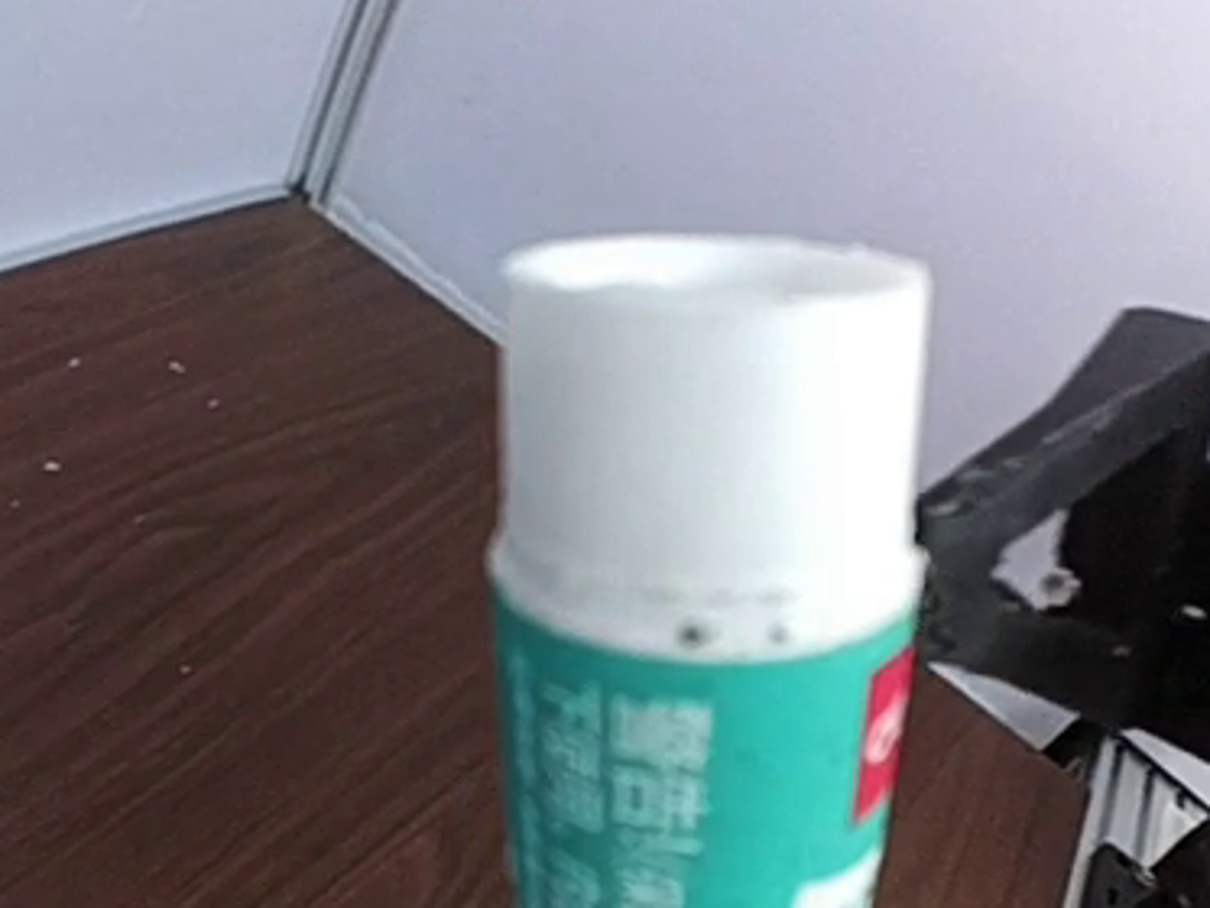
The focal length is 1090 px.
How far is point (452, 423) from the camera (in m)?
0.641
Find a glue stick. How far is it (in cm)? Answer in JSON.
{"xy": [708, 559], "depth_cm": 4.8}
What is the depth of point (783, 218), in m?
0.671
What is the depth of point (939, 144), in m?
0.609
